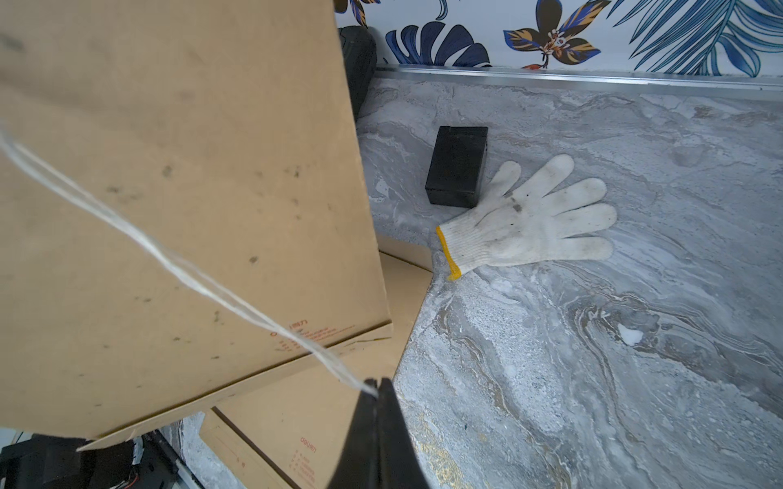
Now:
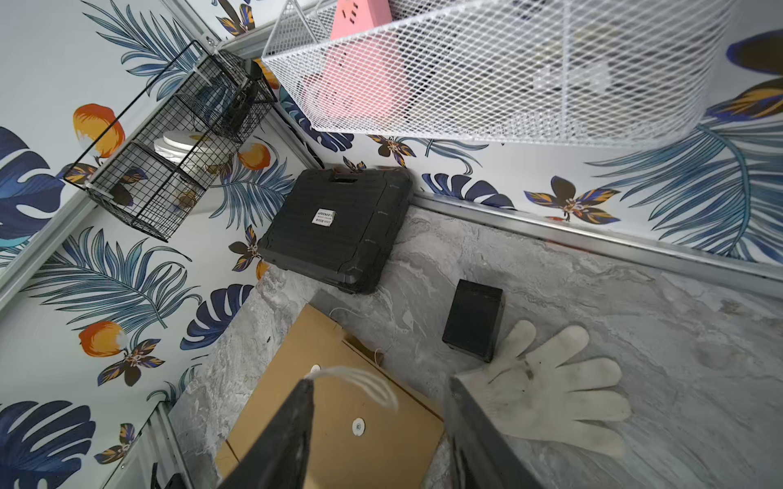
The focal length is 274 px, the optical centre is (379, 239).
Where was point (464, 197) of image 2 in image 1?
[434, 61]
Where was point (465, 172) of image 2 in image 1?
[438, 16]
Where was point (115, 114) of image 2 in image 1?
out of view
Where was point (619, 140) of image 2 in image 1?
out of view
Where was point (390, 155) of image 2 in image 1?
[348, 9]
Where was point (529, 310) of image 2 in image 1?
[512, 152]
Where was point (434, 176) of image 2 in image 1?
[401, 33]
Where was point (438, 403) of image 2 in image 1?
[423, 255]
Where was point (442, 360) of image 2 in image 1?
[423, 218]
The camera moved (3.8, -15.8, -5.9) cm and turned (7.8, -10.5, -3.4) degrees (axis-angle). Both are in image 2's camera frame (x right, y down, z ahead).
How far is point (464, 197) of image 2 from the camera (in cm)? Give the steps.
Match in image 1: (434, 61)
Lens distortion: small, but non-square pixels can throw off triangulation
Estimated depth ≈ 61.2 cm
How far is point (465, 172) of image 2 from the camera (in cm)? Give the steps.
Match in image 1: (438, 16)
Lens distortion: small, but non-square pixels can throw off triangulation
Estimated depth ≈ 54.2 cm
